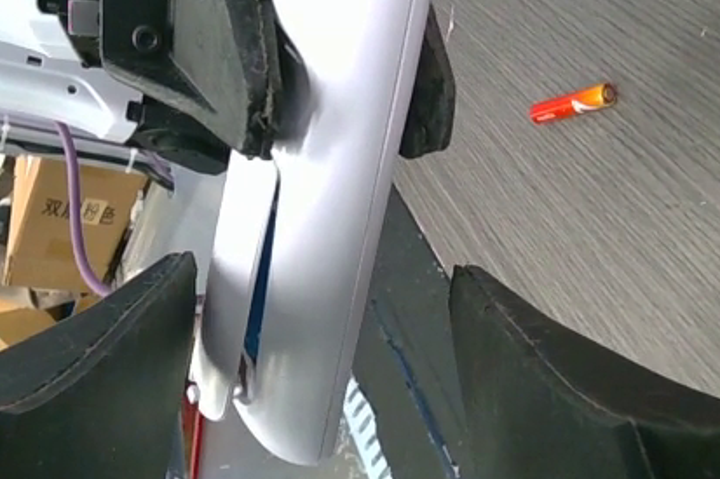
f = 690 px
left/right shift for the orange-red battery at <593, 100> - 5 in to the right
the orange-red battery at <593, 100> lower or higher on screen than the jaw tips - higher
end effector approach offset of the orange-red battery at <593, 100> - 6 in
